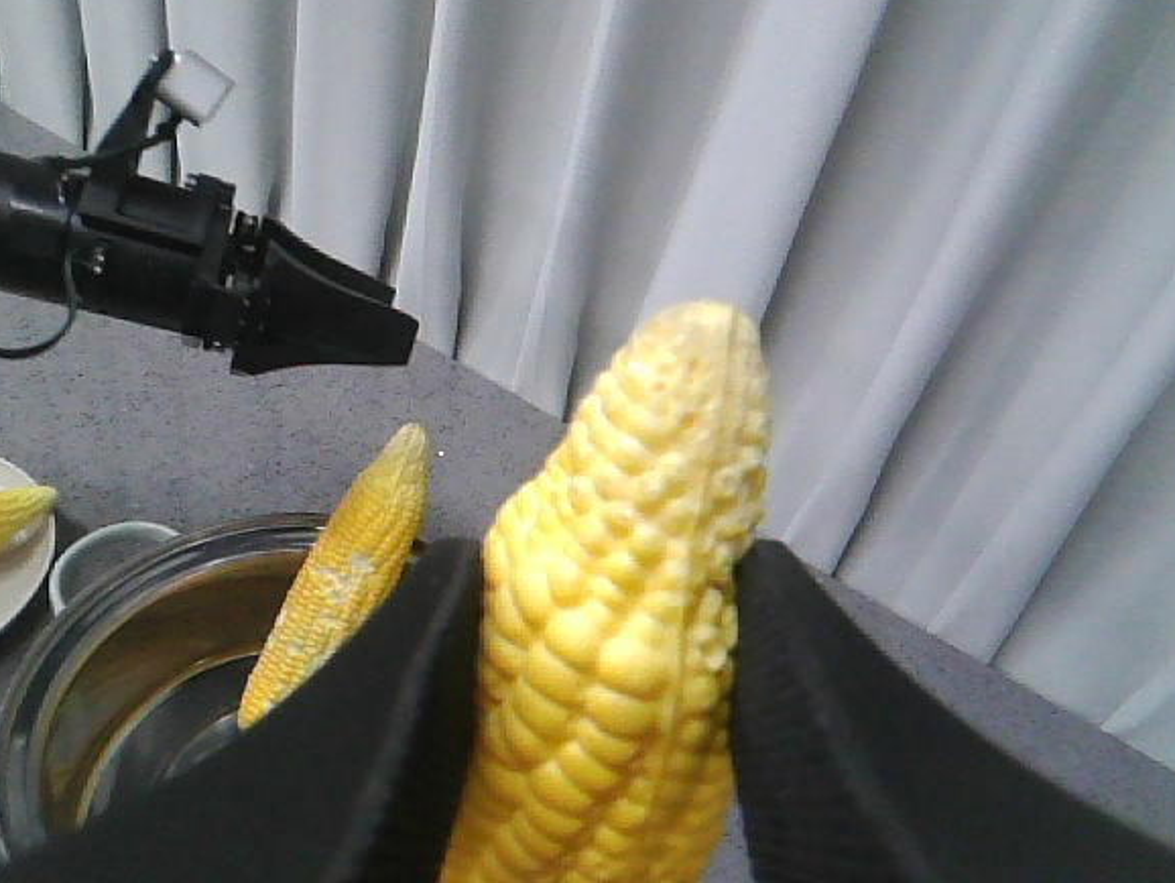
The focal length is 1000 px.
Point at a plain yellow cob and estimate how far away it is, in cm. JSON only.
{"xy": [578, 650], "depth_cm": 8.9}
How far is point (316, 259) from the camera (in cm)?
48.8
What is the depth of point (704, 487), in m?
0.104
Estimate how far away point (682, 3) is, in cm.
64.3
